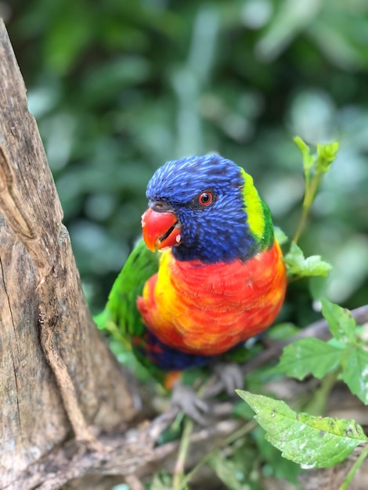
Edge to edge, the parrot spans 2.8 inches.
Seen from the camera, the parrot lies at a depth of 14.1 inches.
